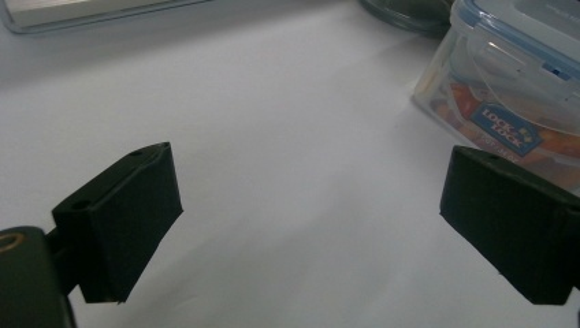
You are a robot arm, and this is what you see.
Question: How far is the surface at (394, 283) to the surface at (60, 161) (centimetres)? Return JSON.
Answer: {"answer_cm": 16.1}

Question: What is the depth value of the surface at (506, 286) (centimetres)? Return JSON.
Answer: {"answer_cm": 13.7}

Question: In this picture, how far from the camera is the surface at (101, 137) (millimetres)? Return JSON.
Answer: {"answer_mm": 149}

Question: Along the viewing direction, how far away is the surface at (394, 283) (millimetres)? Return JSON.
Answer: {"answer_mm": 129}

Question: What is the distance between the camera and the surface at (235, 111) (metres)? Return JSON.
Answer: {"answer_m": 0.174}

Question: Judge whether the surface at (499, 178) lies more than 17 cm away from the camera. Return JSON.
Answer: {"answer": false}

